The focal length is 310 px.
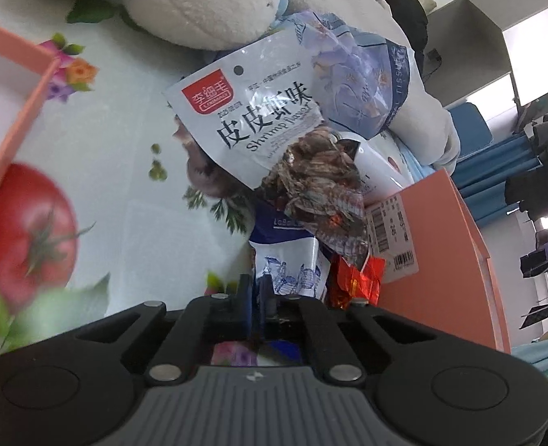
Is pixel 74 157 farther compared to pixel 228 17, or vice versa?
pixel 228 17

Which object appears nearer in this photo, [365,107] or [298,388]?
[298,388]

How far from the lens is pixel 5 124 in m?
0.095

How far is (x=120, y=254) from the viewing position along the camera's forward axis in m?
0.130

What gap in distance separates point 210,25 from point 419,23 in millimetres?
1108

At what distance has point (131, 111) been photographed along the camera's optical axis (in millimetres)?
162

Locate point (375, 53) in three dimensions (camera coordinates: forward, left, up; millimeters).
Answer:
(311, -124, 200)

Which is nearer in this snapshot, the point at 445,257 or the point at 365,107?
the point at 445,257

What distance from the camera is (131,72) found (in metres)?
0.170

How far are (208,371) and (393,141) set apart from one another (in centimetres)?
65.4

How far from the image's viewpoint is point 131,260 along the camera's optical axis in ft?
0.438

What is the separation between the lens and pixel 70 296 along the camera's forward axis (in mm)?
104

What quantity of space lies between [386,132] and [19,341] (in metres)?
0.663

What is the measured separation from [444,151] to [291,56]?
0.804 m

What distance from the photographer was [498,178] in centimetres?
195.0

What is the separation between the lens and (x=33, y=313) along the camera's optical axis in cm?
8.9

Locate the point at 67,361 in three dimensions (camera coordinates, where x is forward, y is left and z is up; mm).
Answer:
(54, 47, -33)

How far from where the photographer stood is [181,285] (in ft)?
0.491

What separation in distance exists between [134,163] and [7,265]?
0.294 feet

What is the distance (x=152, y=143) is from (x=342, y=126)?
0.783ft

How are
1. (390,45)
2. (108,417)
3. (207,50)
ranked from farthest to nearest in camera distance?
(390,45)
(207,50)
(108,417)

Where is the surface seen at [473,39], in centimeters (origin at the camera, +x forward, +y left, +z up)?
(150.6, -142.3, 124.6)

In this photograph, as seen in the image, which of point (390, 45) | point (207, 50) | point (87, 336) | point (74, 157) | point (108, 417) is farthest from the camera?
point (390, 45)
